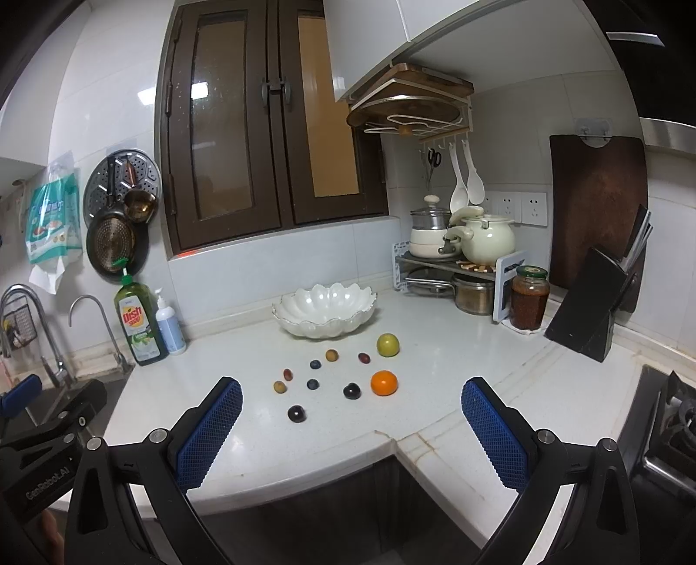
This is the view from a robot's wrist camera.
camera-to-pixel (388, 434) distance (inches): 13.9
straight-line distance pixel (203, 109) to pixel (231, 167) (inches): 9.7
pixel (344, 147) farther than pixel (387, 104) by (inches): 13.0
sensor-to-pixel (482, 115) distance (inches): 23.9
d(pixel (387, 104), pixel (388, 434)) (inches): 26.8
